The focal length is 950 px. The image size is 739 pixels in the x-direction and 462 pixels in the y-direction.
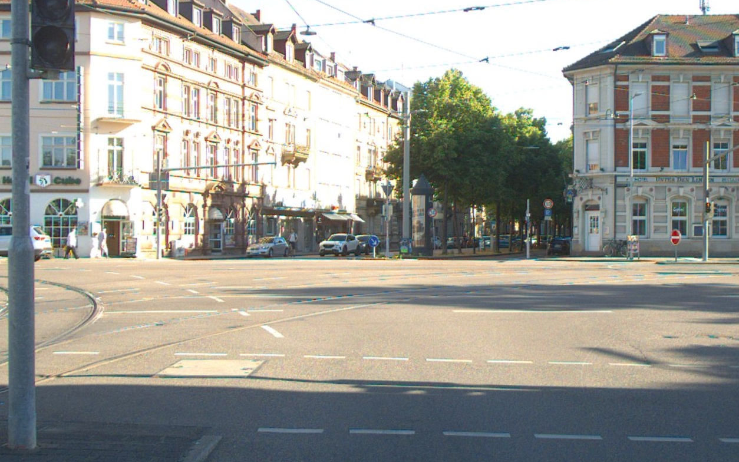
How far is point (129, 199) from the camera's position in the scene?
194 ft

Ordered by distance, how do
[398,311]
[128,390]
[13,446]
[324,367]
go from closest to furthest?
[13,446] < [128,390] < [324,367] < [398,311]

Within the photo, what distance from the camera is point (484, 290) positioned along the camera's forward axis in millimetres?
21827

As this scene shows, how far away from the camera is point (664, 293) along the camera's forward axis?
69.3 ft

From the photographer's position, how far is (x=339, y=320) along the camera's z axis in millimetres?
14815

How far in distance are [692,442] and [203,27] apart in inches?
2701

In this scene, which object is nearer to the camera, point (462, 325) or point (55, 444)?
point (55, 444)

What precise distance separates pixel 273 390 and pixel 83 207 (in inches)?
2052

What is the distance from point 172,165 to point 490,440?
5859cm

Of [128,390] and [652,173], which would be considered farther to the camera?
[652,173]

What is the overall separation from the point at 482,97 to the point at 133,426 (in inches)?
2557

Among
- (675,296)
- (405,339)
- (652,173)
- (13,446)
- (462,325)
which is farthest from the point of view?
(652,173)

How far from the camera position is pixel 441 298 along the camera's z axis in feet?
63.6

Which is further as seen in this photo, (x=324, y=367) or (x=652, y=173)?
(x=652, y=173)

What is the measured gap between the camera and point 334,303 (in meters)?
18.1

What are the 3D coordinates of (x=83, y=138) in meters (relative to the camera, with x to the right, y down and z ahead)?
(-17.09, -5.26, 57.92)

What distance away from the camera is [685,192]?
57.1m

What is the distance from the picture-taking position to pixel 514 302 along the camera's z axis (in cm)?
1857

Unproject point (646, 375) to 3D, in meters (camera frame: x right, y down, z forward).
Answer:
(2.90, 1.44, 9.86)

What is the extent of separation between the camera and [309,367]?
9.88 metres

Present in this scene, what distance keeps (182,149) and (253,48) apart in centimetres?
1535

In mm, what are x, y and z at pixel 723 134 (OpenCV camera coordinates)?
(21556, -5625, 56994)

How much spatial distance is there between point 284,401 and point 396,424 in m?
1.34
